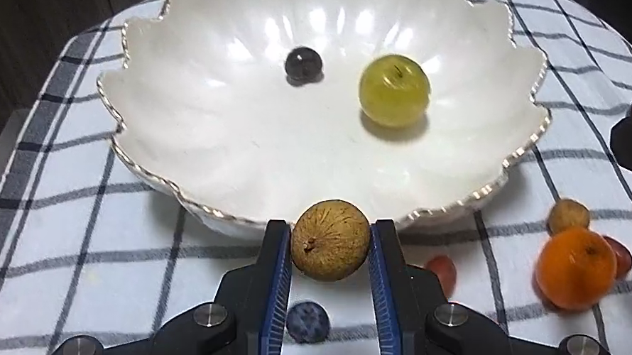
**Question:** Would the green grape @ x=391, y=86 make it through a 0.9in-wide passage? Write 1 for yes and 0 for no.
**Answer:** 0

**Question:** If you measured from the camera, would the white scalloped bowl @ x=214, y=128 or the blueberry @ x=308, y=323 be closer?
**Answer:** the blueberry

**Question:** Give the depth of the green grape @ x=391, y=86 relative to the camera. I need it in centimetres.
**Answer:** 27.2cm

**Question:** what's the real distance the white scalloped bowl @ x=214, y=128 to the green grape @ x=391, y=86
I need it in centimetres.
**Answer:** 12.7cm

